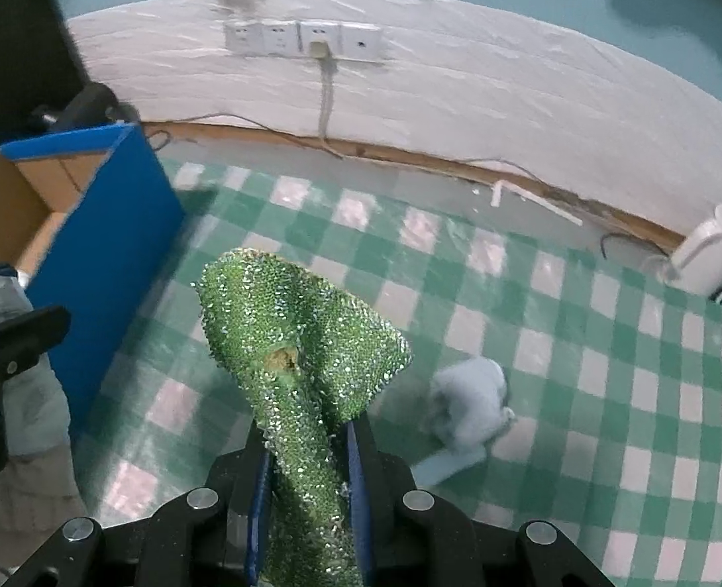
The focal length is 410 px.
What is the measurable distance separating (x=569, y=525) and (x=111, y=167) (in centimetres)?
42.7

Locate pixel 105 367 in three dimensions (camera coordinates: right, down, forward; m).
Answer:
(-0.197, 0.056, 0.270)

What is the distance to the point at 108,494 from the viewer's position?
0.221 m

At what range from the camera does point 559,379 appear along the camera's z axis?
0.298m

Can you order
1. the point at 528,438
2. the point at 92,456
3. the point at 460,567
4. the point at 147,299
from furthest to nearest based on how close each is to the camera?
the point at 147,299 → the point at 528,438 → the point at 92,456 → the point at 460,567

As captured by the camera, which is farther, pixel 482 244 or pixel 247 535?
pixel 482 244

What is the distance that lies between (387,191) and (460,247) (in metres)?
0.595

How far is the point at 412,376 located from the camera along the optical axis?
0.980ft

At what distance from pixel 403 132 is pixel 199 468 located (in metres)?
0.828

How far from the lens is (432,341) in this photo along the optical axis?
0.312m

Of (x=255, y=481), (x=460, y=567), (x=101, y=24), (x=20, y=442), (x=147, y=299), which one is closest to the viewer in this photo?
(x=460, y=567)

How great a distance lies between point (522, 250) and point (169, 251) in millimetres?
306

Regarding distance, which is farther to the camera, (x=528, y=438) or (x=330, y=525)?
(x=528, y=438)

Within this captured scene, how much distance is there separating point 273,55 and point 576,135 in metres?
0.667

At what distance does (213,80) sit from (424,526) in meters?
1.035

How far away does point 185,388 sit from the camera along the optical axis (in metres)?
0.271

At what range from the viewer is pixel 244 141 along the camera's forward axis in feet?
3.253

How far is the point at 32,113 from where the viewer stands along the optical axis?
73.2 cm

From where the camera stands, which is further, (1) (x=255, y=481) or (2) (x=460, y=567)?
(1) (x=255, y=481)

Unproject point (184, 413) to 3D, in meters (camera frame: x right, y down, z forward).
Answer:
(-0.125, 0.085, 0.263)

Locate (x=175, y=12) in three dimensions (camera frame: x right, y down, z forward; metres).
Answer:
(-0.388, -0.648, 0.693)

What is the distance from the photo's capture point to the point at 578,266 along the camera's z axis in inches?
13.01

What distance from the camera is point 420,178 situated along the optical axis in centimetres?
92.1
